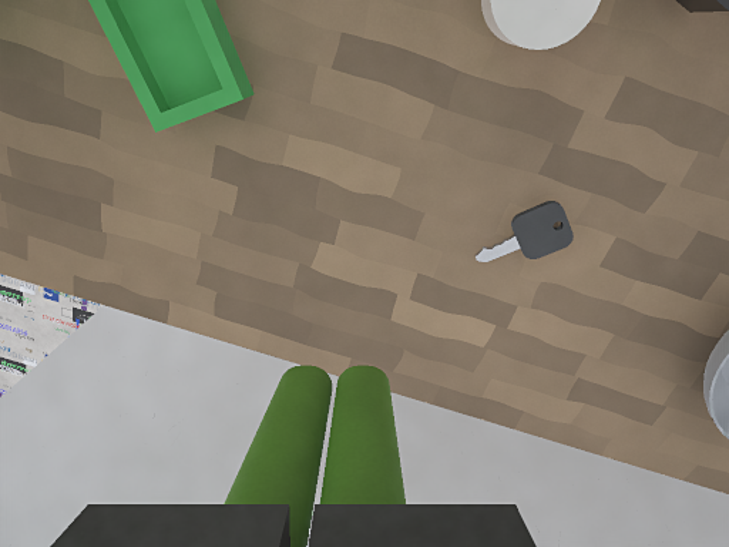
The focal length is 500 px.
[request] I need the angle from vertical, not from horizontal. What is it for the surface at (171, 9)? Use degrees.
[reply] 90
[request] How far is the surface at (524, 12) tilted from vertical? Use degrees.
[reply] 90
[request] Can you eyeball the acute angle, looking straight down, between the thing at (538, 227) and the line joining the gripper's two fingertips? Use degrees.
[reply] 28
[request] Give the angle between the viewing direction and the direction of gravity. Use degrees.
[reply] 28
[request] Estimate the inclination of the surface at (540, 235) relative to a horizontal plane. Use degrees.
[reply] 0
